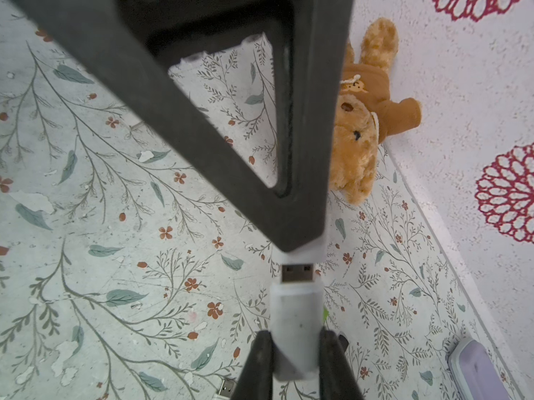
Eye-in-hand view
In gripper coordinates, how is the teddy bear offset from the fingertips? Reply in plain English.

10.2 cm to the right, 4.5 cm up and 29.1 cm forward from the fingertips.

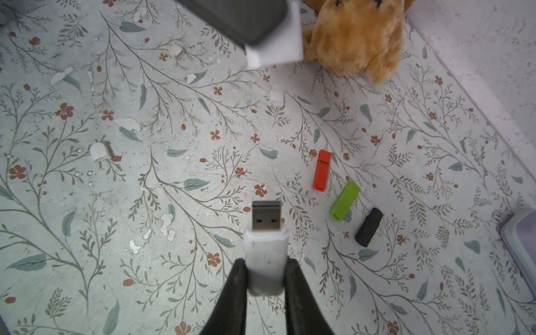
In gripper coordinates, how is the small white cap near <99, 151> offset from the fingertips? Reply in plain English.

19.6 cm to the left, 0.2 cm up and 13.7 cm forward from the fingertips.

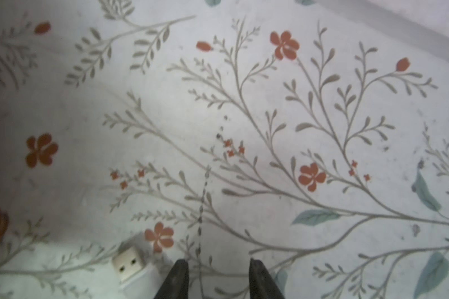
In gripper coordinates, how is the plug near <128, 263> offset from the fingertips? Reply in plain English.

4.7 cm to the left, 0.3 cm up and 0.2 cm forward from the fingertips.

